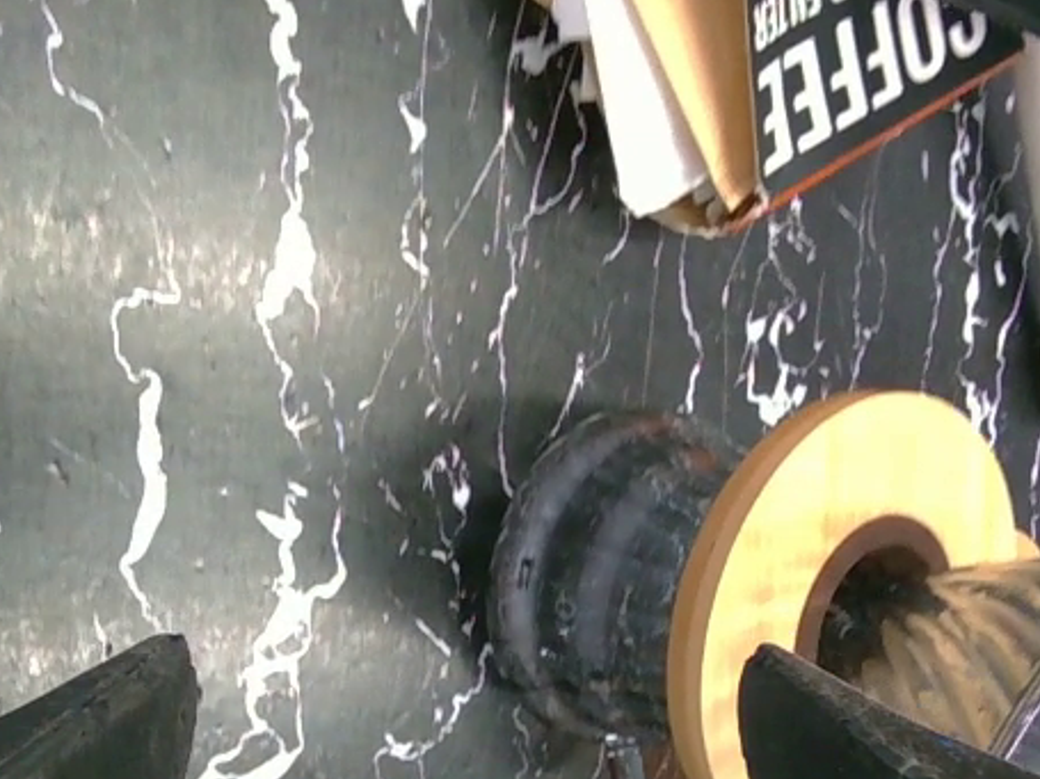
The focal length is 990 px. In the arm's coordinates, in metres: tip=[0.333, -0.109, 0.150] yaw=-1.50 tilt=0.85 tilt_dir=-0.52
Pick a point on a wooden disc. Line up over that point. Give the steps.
Wooden disc: at (876, 458)
Spot straight below the gripper: (198, 515)
Offset right in the image ≈ 0.130 m
Offset up in the image ≈ 0.019 m
Image right, in the arm's axes = (cos(yaw), sin(yaw)) = (cos(-1.50), sin(-1.50)) = (0.071, -0.997)
Image up, in the arm's axes = (-sin(yaw), cos(yaw)) = (0.997, 0.071)
Move = offset right × image right + offset up × image up = 0.130 × (0.071, -0.997) + 0.019 × (0.997, 0.071) = (0.028, -0.128) m
New position = tip + move = (0.333, -0.109) + (0.028, -0.128) = (0.361, -0.237) m
Distance to move = √(0.028² + (-0.128)²) = 0.131 m
Lined up before the move (within 0.02 m)? 0.131 ≥ 0.02, so no
